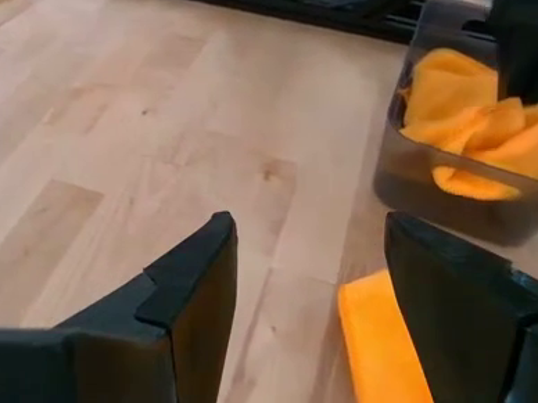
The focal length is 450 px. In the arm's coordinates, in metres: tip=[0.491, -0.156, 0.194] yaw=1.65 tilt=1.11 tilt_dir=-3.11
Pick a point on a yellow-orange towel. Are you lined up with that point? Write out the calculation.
Yellow-orange towel: pixel (384, 364)
Spot straight below the gripper: below the image
Gap right in the image ≈ 0.069 m
Gap up in the image ≈ 0.026 m
Image right, in the arm's axes = (cos(yaw), sin(yaw)) = (cos(1.65), sin(1.65)) = (-0.079, 0.997)
Image up, in the arm's axes = (-sin(yaw), cos(yaw)) = (-0.997, -0.079)
Move = gap right * image right + gap up * image up = 0.069 * (-0.079, 0.997) + 0.026 * (-0.997, -0.079) = (-0.031, 0.067) m
Goal = tip + move = (0.491, -0.156) + (-0.031, 0.067) = (0.460, -0.089) m
Distance to move = sqrt((-0.031)^2 + 0.067^2) = 0.074 m
Lined up (within 0.02 m)? 0.074 >= 0.02, so no
